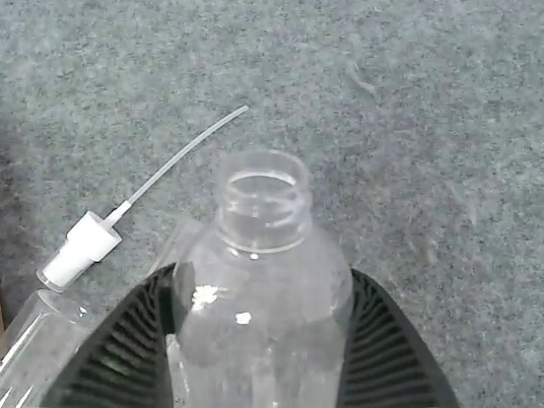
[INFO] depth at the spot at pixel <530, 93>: 25.2 cm.
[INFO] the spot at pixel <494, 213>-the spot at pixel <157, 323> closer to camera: The spot at pixel <157, 323>.
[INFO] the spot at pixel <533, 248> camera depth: 23.1 cm.
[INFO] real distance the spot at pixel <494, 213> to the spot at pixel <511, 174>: 2.4 cm.
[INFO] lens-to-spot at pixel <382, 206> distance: 24.4 cm.
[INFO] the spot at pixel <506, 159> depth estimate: 24.4 cm.
